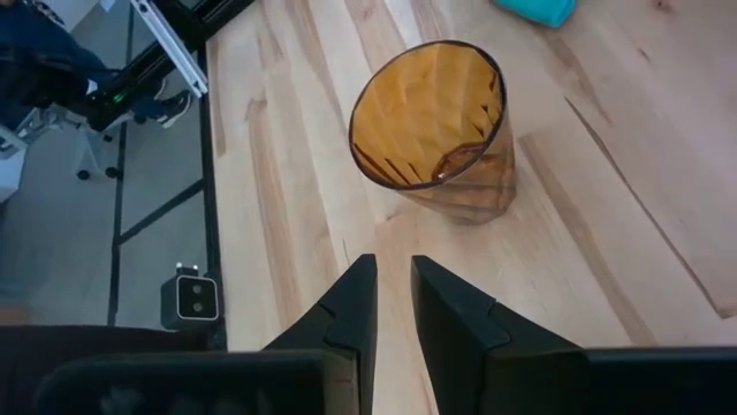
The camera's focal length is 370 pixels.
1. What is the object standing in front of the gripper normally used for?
Holding drinks
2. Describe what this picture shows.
A black two-fingered gripper points toward an amber, see-through cup on a light wooden table, with part of a teal object at the top edge and a grey floor to the left.
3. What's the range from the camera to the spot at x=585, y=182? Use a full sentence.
The spot at x=585, y=182 has a depth from the camera of 25.5 centimeters.
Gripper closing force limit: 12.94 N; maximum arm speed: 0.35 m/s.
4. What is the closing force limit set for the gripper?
The gripper's closing force limit is 12.94 N.
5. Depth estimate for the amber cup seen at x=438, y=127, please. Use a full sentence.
Looking through the camera, the amber cup seen at x=438, y=127 is about 27.4 centimeters away.
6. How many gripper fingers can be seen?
Two
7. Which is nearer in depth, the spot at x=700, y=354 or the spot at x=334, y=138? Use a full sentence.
Of the spot at x=700, y=354 and the spot at x=334, y=138, the one in front from the camera's view is the spot at x=700, y=354.
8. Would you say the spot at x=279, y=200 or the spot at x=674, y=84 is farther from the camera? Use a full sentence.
Of the two, the spot at x=279, y=200 and the spot at x=674, y=84, the farther is the spot at x=279, y=200.
